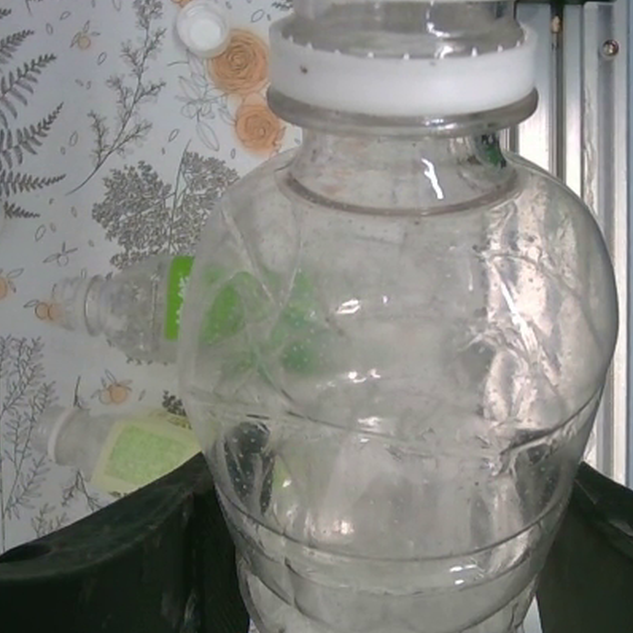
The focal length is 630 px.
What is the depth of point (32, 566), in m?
0.068
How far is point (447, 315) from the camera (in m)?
0.075
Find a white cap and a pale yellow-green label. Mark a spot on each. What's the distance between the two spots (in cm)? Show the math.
White cap: at (199, 24), depth ~ 37.3 cm
Pale yellow-green label: at (147, 446), depth ~ 31.3 cm
Difference in the image plane ~ 24.6 cm
Depth difference = 37.3 - 31.3 = 6.0 cm
Distance = sqrt(difference in the image plane**2 + depth difference**2) = sqrt(24.6**2 + 6.0**2) = 25.3 cm
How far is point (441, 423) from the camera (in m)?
0.077
